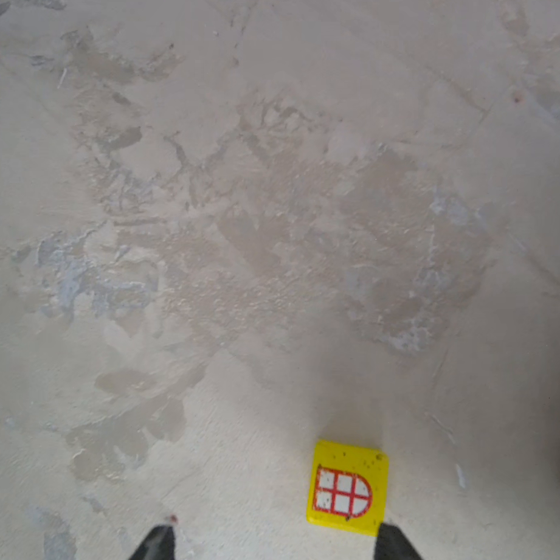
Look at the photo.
The yellow cube at (349, 470) has a width of 2.8 centimetres.
